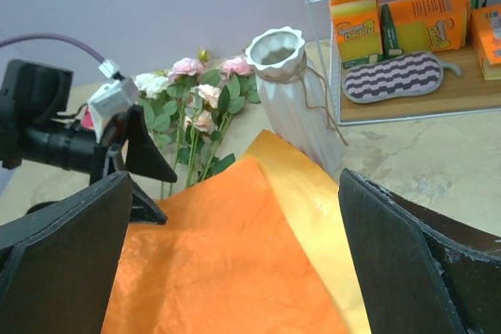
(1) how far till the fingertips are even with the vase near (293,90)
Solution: 9.1 inches
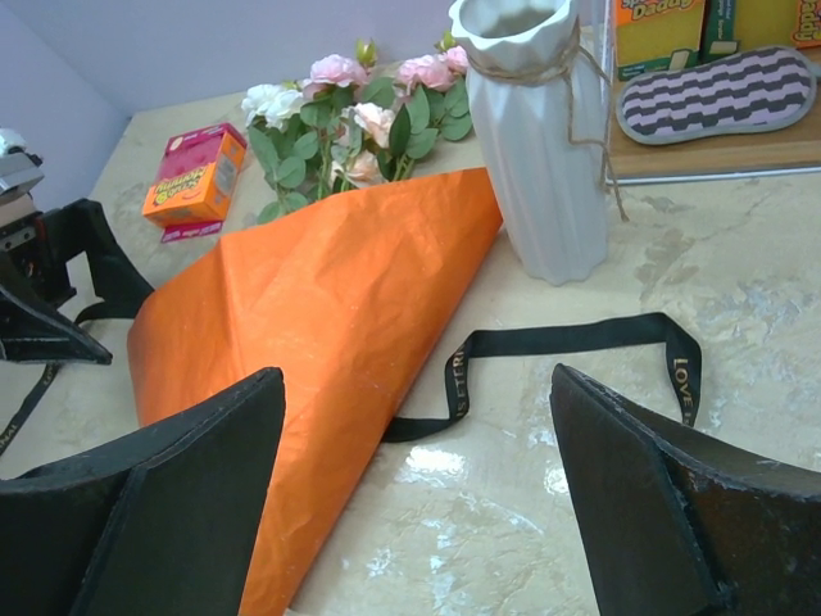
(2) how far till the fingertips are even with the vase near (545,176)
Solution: 7.5 inches
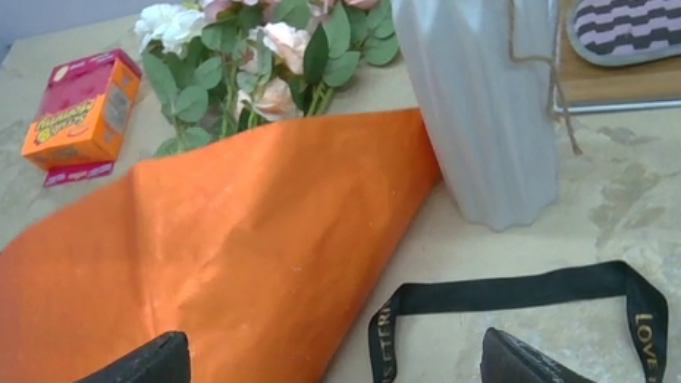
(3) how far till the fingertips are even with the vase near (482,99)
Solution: 7.5 inches
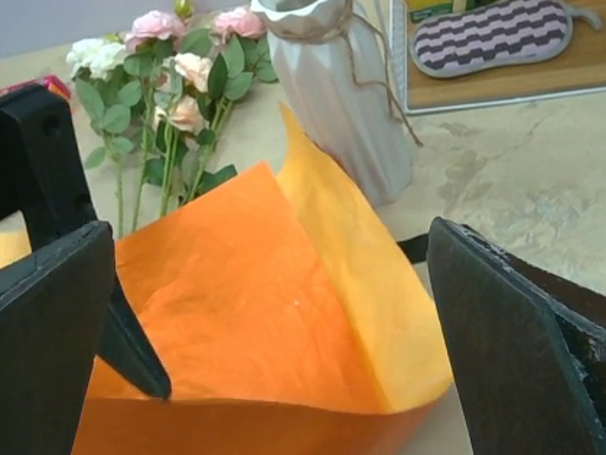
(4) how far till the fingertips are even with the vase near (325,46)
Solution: 8.8 inches
